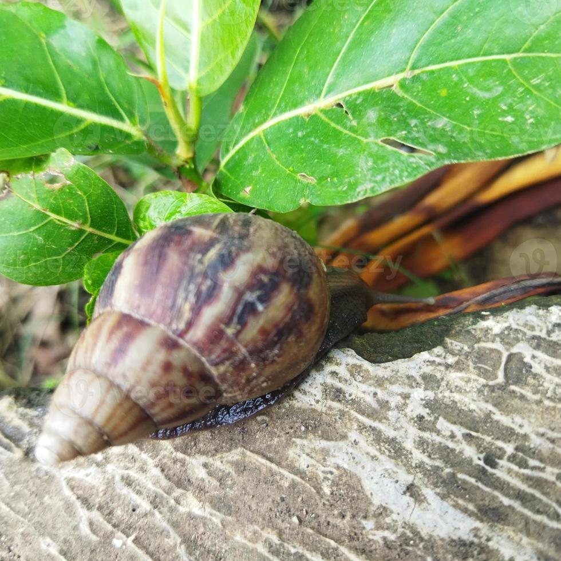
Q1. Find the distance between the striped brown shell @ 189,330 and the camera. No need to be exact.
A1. ~139 millimeters

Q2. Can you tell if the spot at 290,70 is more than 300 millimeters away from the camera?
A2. no

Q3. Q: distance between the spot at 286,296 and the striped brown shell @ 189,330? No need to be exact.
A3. ~20 millimeters

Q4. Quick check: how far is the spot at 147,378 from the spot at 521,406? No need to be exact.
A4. ~75 millimeters

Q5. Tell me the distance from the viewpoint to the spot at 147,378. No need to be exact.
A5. ~139 millimeters

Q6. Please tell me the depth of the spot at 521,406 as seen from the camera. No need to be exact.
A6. ~144 millimeters

